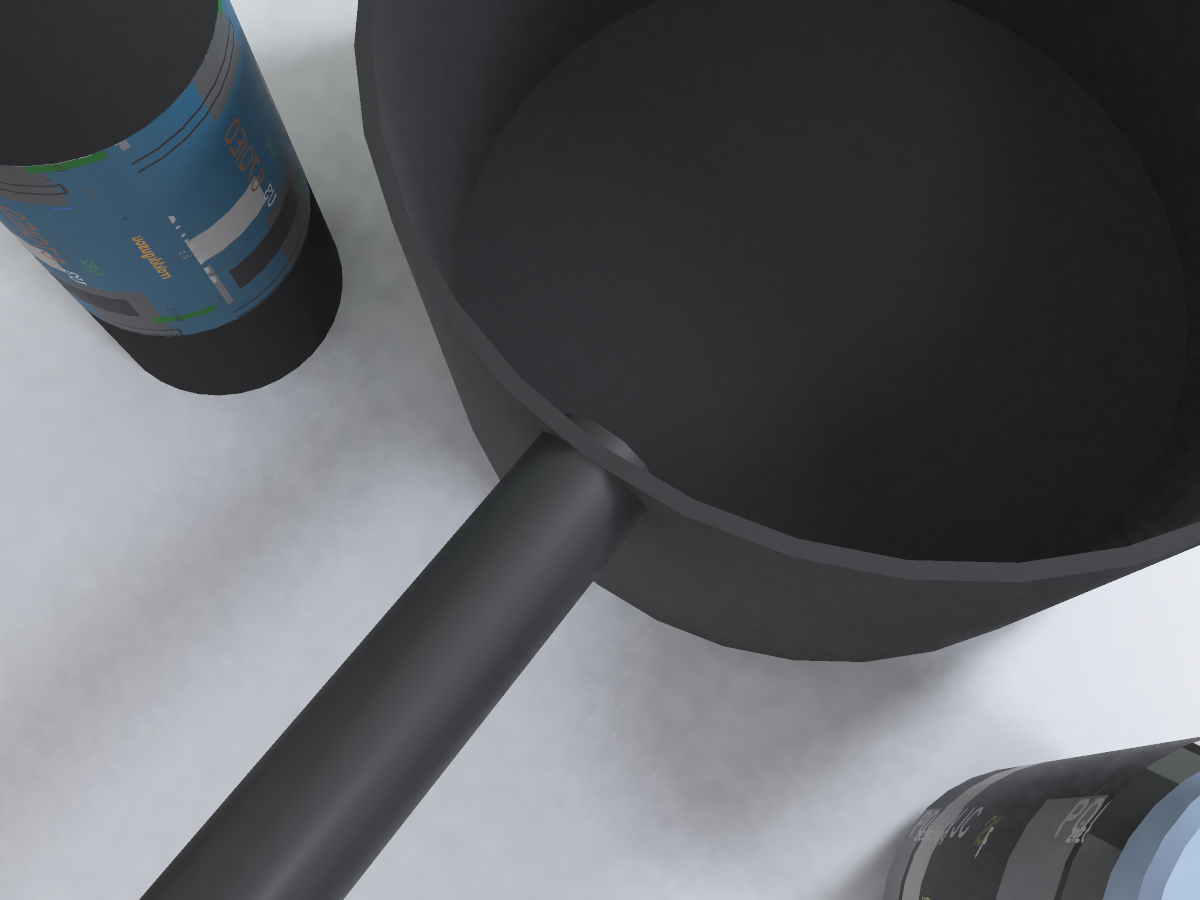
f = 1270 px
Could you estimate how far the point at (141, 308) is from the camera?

10.6in.

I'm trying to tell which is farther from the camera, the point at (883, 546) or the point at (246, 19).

The point at (246, 19).

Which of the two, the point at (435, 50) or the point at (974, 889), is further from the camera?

The point at (435, 50).

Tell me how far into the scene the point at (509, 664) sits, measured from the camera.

7.4in.

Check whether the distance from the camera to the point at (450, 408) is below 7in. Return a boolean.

False

